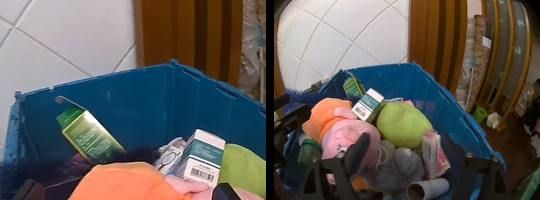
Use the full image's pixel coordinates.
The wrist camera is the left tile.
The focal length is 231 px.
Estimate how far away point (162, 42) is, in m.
0.780
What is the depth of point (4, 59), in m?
0.698
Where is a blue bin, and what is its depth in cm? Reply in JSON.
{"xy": [146, 99], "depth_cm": 59.4}
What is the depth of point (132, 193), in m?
0.171
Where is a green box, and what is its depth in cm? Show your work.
Location: (89, 133)
Opposite edges: (70, 143), (95, 119)
Span in the image = sqrt((95 - 70)^2 + (143 - 119)^2) = 35 px
Physical span: about 5.4 cm
Distance from the camera = focal length * physical span / span in the image = 231 * 5.4 / 35 = 35.6 cm
